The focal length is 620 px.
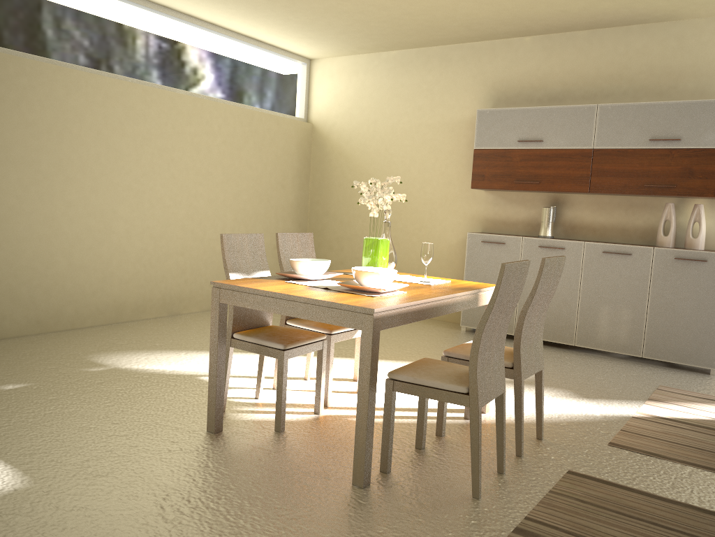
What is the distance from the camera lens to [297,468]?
2855 millimetres

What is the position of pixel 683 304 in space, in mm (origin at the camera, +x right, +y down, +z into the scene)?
(2744, 302, 5204)

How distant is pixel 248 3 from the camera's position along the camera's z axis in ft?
18.6

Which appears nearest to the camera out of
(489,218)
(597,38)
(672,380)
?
(672,380)

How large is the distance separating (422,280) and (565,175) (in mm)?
2665

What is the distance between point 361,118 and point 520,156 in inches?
86.3

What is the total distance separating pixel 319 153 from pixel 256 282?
477cm

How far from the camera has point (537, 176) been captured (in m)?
5.85

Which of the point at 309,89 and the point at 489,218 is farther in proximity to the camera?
the point at 309,89

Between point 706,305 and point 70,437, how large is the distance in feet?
15.7

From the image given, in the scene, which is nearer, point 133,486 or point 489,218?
point 133,486

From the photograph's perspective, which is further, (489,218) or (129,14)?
(489,218)

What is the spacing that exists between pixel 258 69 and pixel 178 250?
234 cm

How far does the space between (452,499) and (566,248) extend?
12.0 feet

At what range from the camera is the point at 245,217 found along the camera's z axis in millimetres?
6961

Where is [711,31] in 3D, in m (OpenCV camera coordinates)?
(3.03, -2.02, 5.29)

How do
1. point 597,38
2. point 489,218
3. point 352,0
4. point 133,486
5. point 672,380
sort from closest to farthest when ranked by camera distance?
point 133,486, point 672,380, point 352,0, point 597,38, point 489,218

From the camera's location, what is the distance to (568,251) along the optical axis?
225 inches

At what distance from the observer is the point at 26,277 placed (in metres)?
5.01

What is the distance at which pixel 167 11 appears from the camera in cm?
596

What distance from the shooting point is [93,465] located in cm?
276

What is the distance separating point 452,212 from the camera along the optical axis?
265 inches

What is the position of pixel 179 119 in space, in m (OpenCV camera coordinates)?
(-1.75, -1.46, 6.08)
